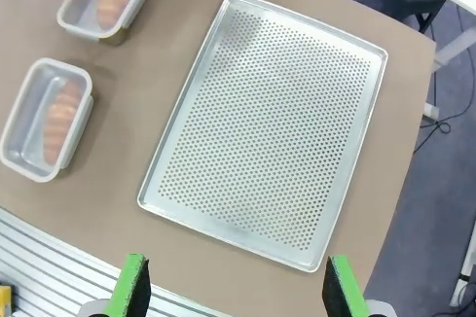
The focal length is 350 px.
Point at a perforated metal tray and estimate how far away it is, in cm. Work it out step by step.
Position in the image: (255, 158)
Edges: (179, 96), (354, 162)
Apparent size = √((354 − 179)² + (162 − 96)²) = 187 px
True size ≈ 30.7 cm
Distance = focal length × true size / apparent size = 350 × 30.7 / 187 = 57.5 cm
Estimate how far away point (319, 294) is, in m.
0.539
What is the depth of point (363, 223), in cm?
55.2
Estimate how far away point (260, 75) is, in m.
0.574
